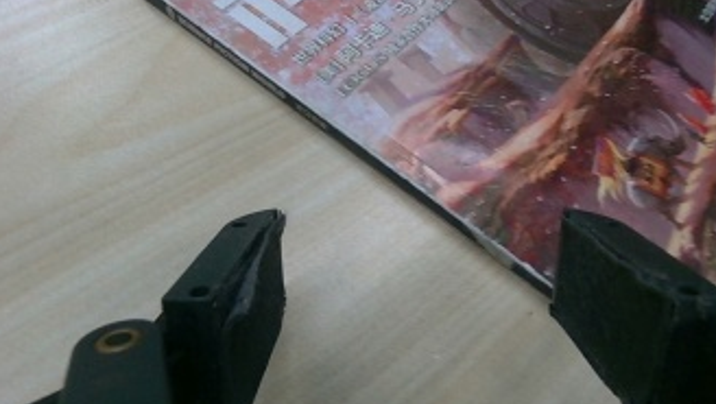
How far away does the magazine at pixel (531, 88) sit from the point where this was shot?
14.6 centimeters
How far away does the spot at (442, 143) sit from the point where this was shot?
13.5 centimeters
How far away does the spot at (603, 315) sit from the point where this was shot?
7.6 centimeters
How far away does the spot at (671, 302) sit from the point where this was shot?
6.2 centimeters
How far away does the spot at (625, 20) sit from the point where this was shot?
16.3 centimeters
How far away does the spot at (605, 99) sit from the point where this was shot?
14.6 centimeters
